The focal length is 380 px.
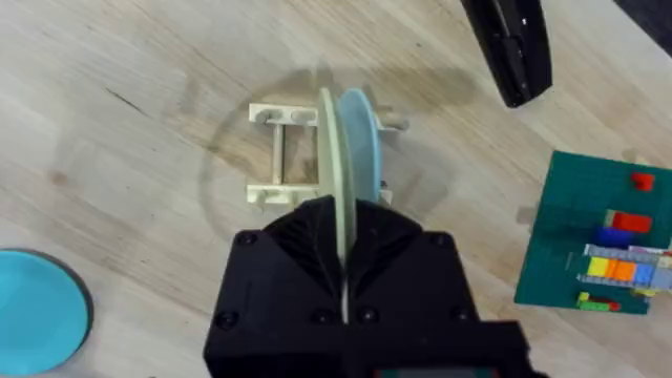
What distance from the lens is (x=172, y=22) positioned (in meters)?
0.303

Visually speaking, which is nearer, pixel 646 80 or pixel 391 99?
pixel 391 99

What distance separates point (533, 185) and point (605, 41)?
0.148 metres

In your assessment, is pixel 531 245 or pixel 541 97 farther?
pixel 531 245

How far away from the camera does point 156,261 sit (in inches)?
13.37

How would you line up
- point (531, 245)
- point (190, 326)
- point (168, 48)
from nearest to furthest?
1. point (168, 48)
2. point (190, 326)
3. point (531, 245)

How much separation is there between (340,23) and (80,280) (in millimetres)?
315

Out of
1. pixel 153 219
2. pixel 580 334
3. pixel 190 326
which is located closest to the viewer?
pixel 153 219

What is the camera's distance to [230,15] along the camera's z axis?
30.8 cm

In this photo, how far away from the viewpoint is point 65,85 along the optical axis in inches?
11.87

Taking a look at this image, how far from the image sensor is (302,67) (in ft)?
1.063

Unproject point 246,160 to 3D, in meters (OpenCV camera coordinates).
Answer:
(-0.082, -0.020, 0.332)

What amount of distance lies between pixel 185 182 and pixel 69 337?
0.561 feet

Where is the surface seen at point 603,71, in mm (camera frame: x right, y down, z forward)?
(249, -106, 364)

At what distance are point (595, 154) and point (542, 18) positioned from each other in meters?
0.158

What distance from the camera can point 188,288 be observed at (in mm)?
348

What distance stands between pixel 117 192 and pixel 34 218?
2.75 inches

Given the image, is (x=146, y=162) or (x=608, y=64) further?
(x=608, y=64)

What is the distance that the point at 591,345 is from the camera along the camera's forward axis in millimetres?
427

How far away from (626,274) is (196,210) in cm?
37.2

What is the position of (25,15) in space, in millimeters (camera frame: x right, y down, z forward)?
(-237, -127, 288)

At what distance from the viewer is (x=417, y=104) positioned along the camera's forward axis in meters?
0.344

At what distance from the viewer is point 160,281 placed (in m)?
0.344
